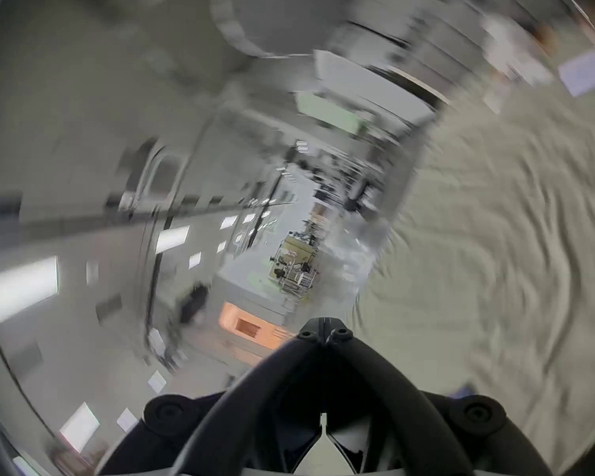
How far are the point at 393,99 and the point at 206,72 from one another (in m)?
4.894

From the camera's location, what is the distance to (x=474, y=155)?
22.54 inches

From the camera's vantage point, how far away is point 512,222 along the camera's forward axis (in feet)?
1.120

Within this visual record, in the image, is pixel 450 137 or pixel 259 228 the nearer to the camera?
pixel 450 137

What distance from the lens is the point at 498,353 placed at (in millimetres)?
260

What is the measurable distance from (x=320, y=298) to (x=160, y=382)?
21.046ft

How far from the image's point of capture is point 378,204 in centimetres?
343.5

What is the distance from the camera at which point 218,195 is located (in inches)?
338.19

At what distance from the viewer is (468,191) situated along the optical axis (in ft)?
1.817

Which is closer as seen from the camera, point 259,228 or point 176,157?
point 176,157

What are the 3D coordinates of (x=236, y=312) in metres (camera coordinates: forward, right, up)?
(7.524, -2.190, -2.629)

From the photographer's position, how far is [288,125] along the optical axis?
19.037 ft

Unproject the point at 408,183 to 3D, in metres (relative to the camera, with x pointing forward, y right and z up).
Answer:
(2.470, 1.355, 0.668)

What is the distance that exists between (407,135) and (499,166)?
352.2 centimetres

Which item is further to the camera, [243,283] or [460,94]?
[243,283]

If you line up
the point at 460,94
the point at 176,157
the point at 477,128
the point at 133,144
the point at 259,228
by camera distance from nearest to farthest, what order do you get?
the point at 477,128, the point at 460,94, the point at 176,157, the point at 133,144, the point at 259,228

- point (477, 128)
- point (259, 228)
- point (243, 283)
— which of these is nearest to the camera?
point (477, 128)

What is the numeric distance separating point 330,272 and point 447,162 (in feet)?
13.420

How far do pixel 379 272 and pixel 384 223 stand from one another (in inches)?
77.30

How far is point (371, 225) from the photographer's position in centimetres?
332.1

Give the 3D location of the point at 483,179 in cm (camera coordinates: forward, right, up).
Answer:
(49.6, 55.1, 16.9)

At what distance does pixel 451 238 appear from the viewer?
56.8 centimetres

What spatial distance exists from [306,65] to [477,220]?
769.9cm
